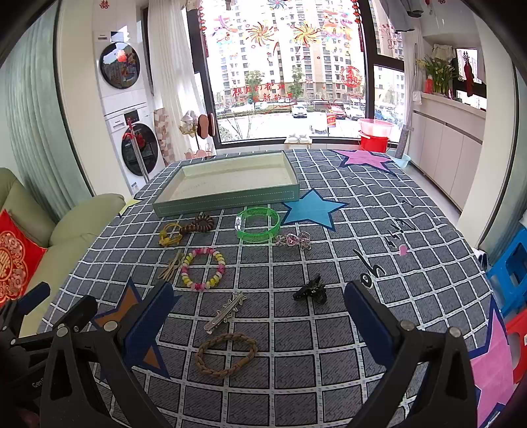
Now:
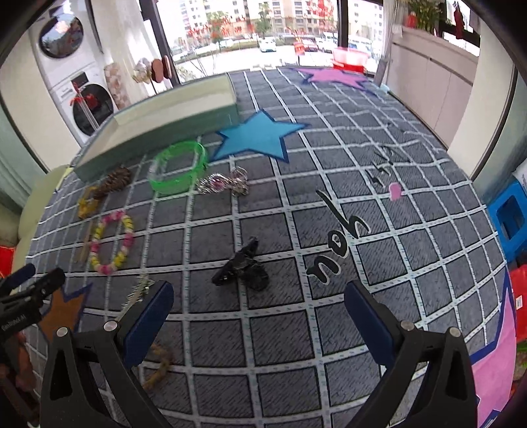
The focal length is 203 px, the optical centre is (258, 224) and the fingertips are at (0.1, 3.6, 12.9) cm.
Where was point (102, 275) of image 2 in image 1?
[193, 290]
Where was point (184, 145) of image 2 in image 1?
[260, 209]
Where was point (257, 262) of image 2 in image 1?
[322, 287]
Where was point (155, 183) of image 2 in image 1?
[241, 234]
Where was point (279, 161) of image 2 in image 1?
[329, 229]
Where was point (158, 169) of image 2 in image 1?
[241, 224]
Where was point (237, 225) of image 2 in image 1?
[305, 267]
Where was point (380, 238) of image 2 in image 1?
[392, 278]
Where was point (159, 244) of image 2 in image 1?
[248, 274]
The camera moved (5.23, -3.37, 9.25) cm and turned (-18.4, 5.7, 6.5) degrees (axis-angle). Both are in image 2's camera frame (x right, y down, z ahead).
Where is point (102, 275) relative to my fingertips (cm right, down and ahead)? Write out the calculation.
In image 1: (193, 290)
Lens distortion: too large to triangulate
Estimated depth ≈ 15.1 cm
Right of the camera ≈ -15.3 cm
Down from the camera ≈ 4.9 cm
From the fingertips = (right, down, depth) − fingertips = (-15.3, 4.9, 15.1) − (0.1, 3.6, 12.9) = (-15.4, 1.3, 2.2) cm
If I closed now, would that point be between the fingertips? no
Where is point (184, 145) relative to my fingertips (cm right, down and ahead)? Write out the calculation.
In image 1: (260, 209)
Lens distortion: too large to triangulate
Estimated depth ≈ 22.4 cm
Right of the camera ≈ -9.0 cm
Down from the camera ≈ -9.8 cm
From the fingertips = (right, down, depth) − fingertips = (-9.0, -9.8, 22.4) − (0.1, 3.6, 12.9) = (-9.1, -13.4, 9.5) cm
If I closed now, would that point be between the fingertips? no
